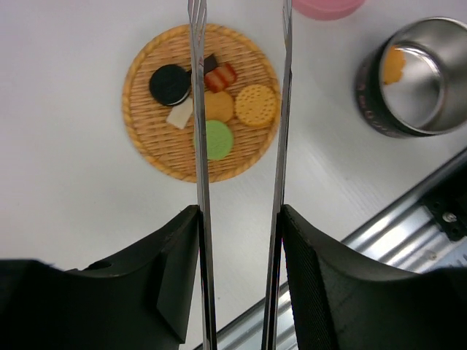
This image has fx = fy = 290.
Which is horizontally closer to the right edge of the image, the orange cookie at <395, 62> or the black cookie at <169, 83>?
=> The orange cookie.
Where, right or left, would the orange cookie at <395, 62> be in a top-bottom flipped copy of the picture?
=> Right.
